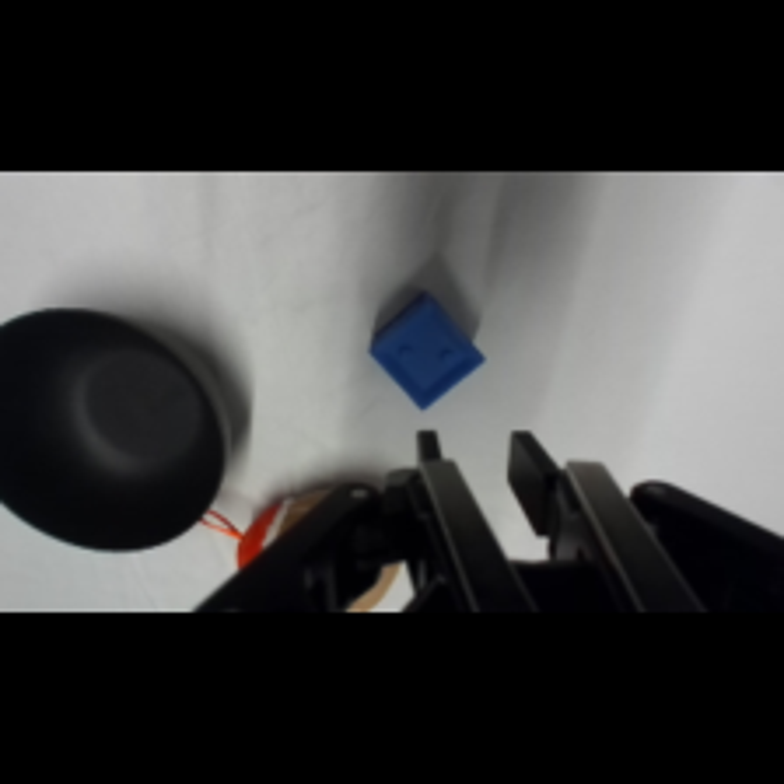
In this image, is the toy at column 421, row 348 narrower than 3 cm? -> no
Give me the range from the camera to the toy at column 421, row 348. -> around 275 mm
